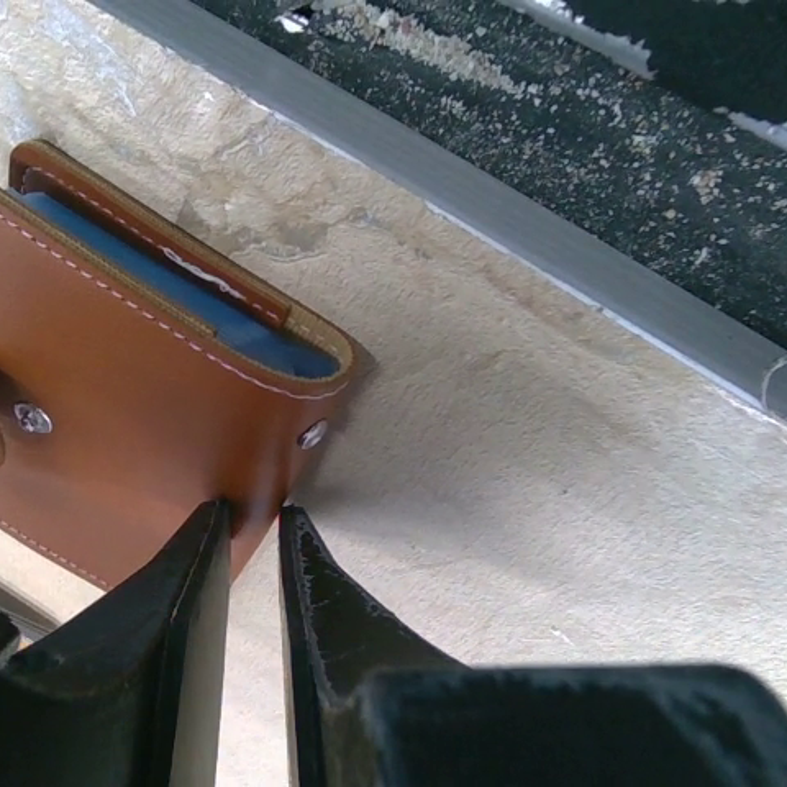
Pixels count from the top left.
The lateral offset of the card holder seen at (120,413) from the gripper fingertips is 2.5 centimeters to the left.
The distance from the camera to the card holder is 13.4 centimeters.
